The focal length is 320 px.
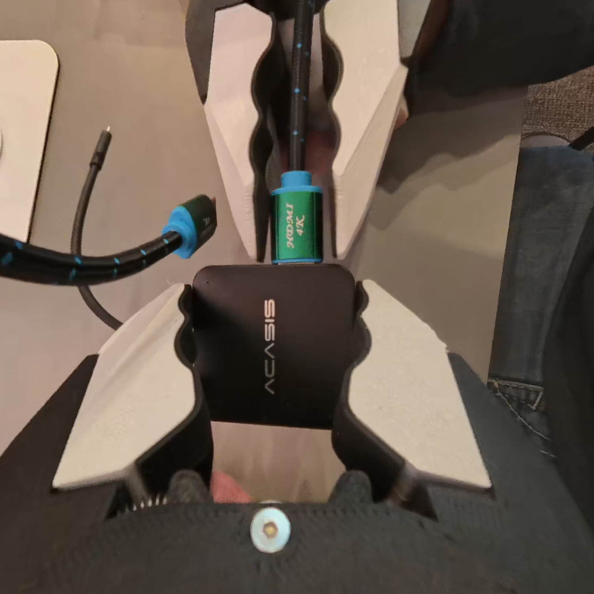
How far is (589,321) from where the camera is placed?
23.0 cm

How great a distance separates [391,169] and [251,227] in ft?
0.633

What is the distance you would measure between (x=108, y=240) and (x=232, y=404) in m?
0.234

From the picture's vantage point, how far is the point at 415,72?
252mm

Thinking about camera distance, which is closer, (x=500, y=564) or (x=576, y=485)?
(x=500, y=564)

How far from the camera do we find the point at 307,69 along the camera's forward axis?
0.374 feet

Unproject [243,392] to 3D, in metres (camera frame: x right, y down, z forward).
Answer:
(-0.021, 0.036, 0.117)

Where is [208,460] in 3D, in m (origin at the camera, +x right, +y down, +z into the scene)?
(-0.072, 0.130, 0.242)

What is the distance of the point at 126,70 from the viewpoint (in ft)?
0.964

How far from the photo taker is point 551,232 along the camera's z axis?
28.2 cm

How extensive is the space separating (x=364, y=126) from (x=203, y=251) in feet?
0.627

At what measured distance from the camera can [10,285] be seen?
0.276 m

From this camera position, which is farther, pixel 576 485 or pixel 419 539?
pixel 576 485

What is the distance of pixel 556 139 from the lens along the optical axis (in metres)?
0.951

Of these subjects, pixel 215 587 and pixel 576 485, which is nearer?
pixel 215 587

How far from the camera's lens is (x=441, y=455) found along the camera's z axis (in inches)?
2.54

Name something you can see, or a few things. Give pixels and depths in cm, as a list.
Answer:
- thin black lead (79, 225): 27.1 cm
- green plug (195, 223): 11.5 cm
- black switch (273, 344): 11.6 cm
- grey table (123, 53): 29.6 cm

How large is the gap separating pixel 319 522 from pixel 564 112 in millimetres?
1305
